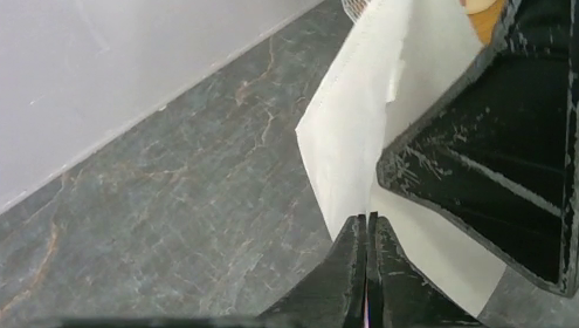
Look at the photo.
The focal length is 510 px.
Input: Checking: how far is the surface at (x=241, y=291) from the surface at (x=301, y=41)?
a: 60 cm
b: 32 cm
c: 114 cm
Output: b
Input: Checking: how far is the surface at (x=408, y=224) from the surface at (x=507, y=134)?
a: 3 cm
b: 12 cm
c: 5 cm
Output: c
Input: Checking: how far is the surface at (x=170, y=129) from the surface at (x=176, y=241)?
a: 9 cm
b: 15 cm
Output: b
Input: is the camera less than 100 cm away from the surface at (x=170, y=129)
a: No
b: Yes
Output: b
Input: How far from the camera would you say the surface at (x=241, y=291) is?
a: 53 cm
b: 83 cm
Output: a
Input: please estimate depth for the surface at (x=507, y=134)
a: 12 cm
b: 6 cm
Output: a
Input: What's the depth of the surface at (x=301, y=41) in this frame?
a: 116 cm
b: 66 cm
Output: b
